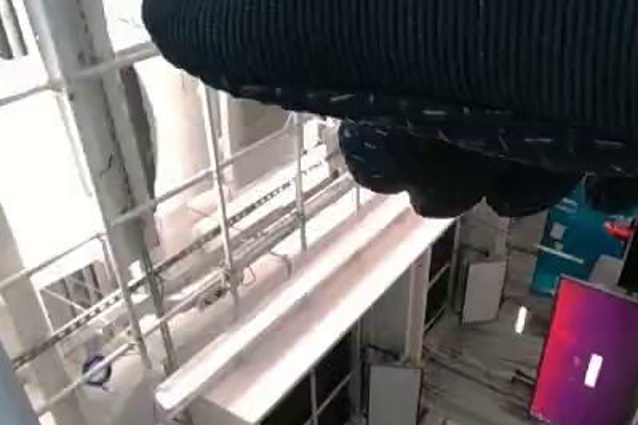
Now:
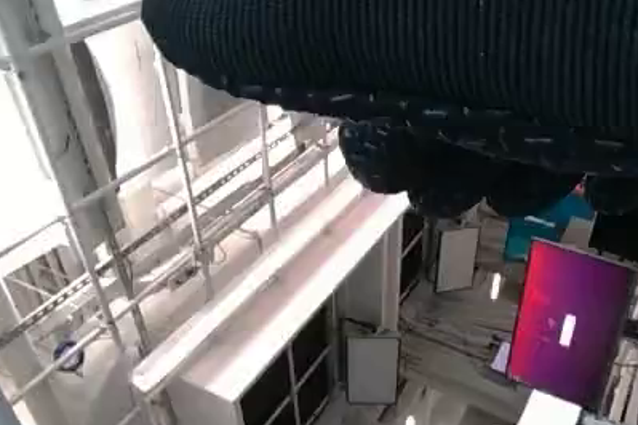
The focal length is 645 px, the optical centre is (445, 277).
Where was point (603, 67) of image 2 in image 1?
on the gripper
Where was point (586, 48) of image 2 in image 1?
on the gripper
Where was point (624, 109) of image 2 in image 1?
on the gripper
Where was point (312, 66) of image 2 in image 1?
on the gripper
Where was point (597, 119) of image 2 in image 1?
on the gripper
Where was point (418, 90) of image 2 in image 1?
on the gripper
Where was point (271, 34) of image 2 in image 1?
on the gripper
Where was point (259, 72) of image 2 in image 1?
on the gripper
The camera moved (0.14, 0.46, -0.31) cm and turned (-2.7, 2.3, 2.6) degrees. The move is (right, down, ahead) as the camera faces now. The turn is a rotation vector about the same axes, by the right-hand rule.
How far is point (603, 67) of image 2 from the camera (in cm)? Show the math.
Same point in image 1: it moves with the camera, so can't triangulate
Depth by eye ~ 6.3 cm
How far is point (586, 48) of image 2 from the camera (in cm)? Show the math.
Same point in image 1: it moves with the camera, so can't triangulate
Depth by eye ~ 6.3 cm
